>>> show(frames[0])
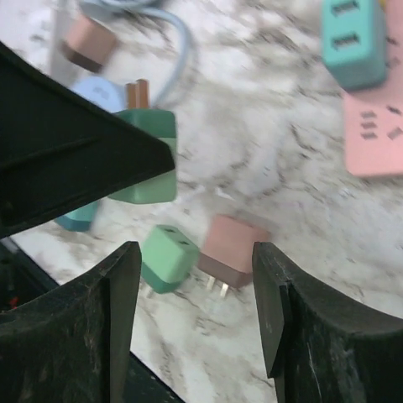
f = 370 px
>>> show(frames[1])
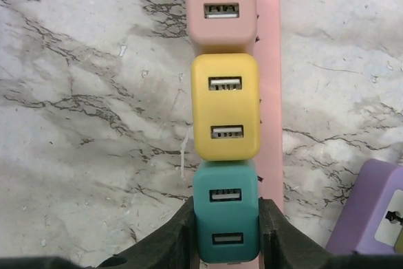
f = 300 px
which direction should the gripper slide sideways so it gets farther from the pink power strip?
left

